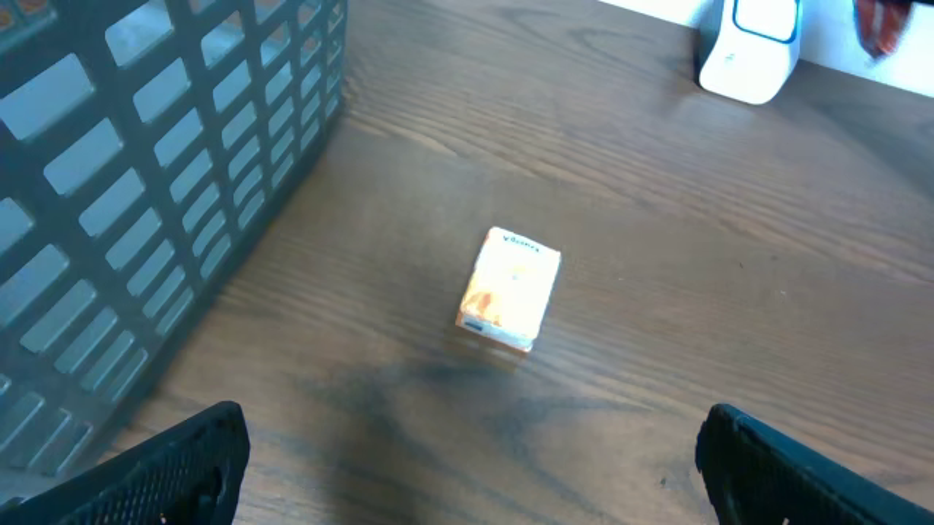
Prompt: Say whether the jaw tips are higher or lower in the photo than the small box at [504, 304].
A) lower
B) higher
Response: A

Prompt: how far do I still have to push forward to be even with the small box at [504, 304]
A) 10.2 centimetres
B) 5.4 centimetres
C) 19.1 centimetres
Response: C

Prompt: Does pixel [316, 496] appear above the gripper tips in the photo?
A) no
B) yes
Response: A

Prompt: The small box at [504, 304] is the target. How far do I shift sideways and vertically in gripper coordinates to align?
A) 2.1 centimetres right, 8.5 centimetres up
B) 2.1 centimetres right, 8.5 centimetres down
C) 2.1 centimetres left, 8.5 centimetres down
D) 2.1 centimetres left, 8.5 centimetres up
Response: B

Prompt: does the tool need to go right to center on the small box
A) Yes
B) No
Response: A

